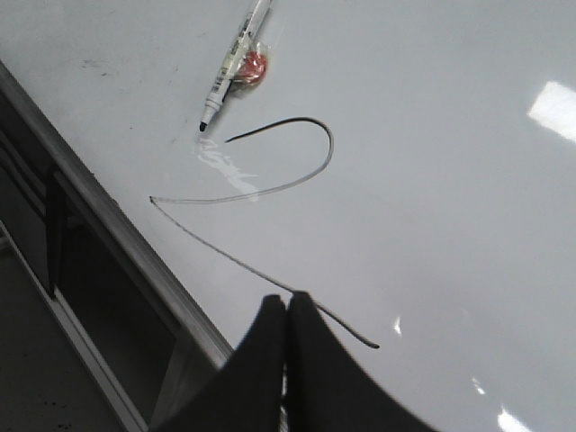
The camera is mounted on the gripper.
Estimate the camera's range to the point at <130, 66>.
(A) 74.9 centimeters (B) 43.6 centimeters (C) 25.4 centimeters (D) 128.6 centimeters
(B) 43.6 centimeters
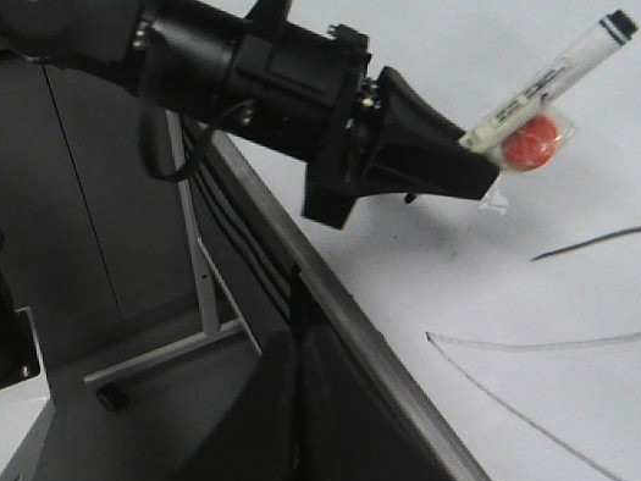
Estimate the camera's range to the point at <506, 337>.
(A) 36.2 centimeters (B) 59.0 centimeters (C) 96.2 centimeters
(A) 36.2 centimeters
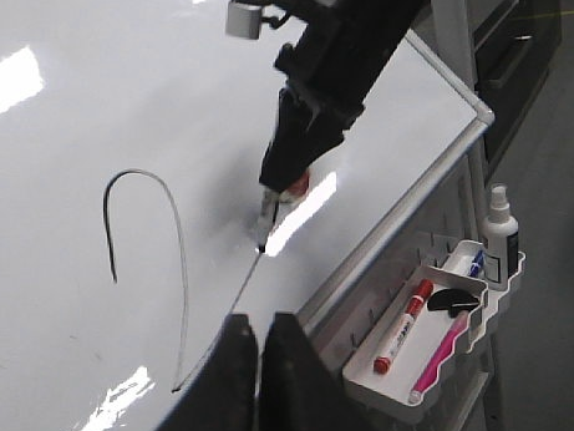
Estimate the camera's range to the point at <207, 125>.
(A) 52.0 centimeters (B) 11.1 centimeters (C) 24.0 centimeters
(A) 52.0 centimeters
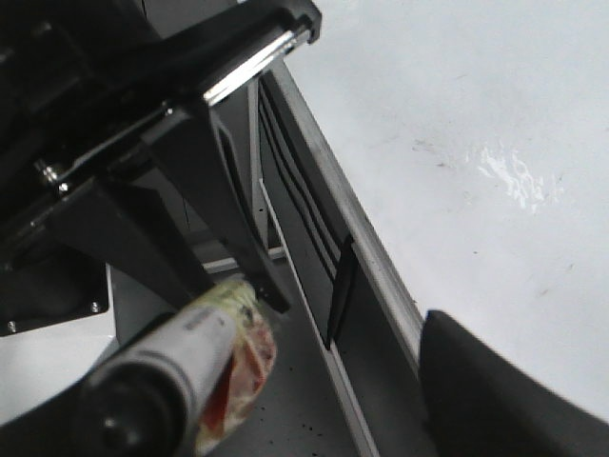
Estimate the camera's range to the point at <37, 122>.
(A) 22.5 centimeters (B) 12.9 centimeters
(B) 12.9 centimeters
